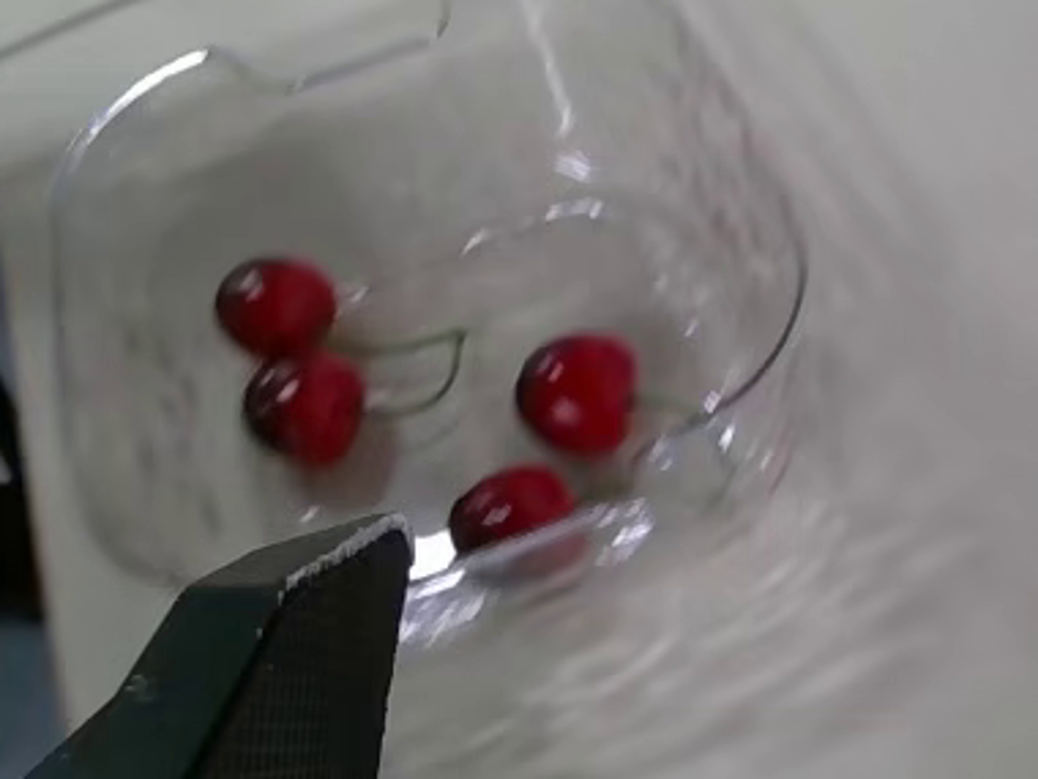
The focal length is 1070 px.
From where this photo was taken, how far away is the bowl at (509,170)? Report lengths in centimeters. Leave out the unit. 33
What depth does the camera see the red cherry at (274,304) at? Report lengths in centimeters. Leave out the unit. 29
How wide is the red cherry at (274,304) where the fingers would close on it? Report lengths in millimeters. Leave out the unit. 30
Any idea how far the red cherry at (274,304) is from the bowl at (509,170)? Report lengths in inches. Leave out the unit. 3
